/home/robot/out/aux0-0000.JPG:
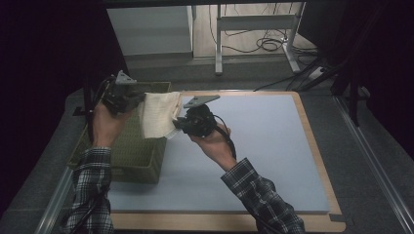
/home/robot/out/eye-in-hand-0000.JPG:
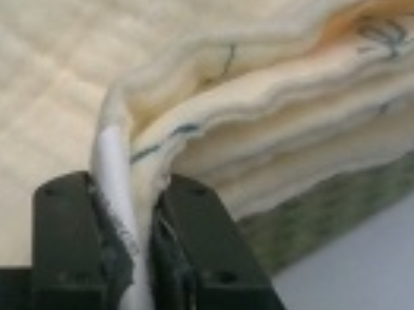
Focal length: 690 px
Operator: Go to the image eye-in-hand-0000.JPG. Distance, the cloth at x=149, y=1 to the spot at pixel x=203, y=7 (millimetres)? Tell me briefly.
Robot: Somewhere around 14 mm.
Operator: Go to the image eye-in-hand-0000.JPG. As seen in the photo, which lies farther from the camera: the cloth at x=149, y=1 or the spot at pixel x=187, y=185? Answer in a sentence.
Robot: The cloth at x=149, y=1 is further.
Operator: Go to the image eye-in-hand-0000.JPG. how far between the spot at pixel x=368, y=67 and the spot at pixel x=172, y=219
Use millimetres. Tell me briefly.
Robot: About 42 mm.
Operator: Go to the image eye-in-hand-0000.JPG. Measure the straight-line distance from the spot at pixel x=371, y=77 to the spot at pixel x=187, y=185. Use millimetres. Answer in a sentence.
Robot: I'd say 37 mm.
